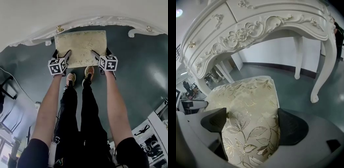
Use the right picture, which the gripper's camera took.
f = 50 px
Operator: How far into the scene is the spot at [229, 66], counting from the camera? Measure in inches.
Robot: around 76.2in
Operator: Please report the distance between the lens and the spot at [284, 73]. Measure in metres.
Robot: around 0.854m
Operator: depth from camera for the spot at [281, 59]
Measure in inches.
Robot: around 34.1in
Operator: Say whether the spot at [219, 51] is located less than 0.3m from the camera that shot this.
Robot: yes
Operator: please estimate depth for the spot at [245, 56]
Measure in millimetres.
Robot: around 1580mm
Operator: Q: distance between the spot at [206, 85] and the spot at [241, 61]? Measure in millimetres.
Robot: around 1997mm
